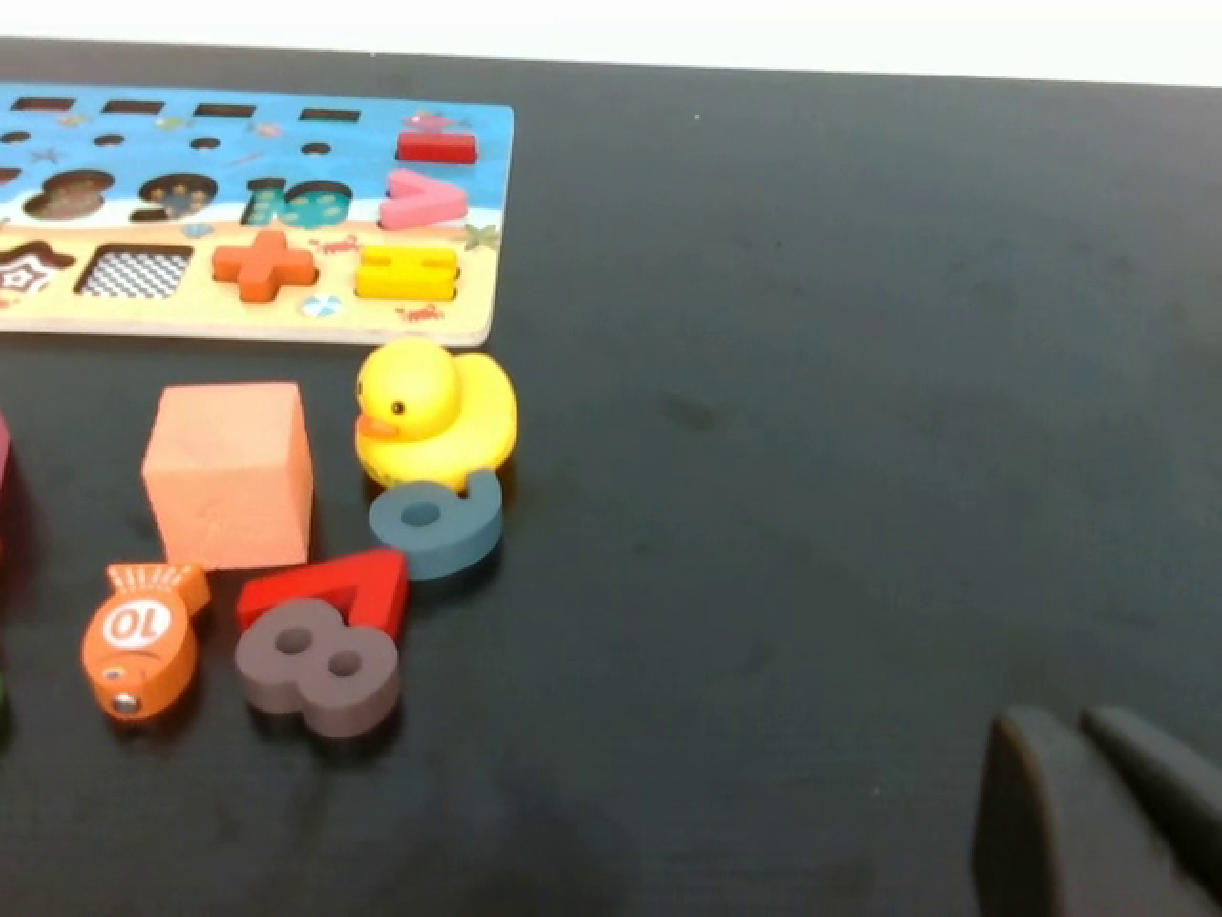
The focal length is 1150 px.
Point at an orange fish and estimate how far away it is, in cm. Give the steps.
Pixel: (138, 650)
Endpoints: (126, 719), (157, 563)
Span in pixels = √((157 - 126)² + (719 - 563)²) = 159 px
Real span ≈ 3.9 cm
Depth = focal length · real span / span in pixels = 1150 · 3.9 / 159 = 28.2 cm
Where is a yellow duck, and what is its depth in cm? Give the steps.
Pixel: (440, 411)
Endpoints: (362, 411), (517, 417)
Span in pixels = √((517 - 362)² + (417 - 411)²) = 155 px
Real span ≈ 4.3 cm
Depth = focal length · real span / span in pixels = 1150 · 4.3 / 155 = 31.9 cm
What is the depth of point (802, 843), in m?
0.244
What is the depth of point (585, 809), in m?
0.247
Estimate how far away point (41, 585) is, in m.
0.286
